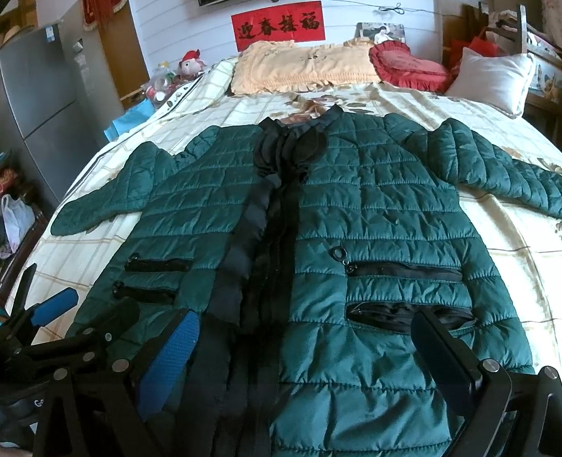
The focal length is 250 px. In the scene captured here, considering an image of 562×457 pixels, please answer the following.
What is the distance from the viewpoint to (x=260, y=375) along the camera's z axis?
0.158m

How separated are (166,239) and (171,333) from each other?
22.7cm

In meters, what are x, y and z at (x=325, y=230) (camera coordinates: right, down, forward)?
(0.044, 0.002, 0.249)

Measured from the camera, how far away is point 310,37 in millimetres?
1064

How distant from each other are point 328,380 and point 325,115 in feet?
1.460

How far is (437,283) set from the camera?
0.595 ft

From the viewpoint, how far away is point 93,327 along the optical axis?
0.102 meters

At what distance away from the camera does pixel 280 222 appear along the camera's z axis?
271 millimetres

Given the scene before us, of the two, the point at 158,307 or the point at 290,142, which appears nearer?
the point at 158,307

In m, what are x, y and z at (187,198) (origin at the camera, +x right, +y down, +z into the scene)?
(-0.132, -0.043, 0.339)

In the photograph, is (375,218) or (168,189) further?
(168,189)

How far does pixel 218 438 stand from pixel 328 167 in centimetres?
33.2

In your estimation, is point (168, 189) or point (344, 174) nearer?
point (344, 174)

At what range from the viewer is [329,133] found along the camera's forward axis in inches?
16.42

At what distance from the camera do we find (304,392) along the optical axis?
0.140m

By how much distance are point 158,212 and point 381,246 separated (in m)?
0.299

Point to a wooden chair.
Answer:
[544, 56]

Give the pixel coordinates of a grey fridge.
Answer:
(34, 105)

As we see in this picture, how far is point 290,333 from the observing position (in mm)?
175
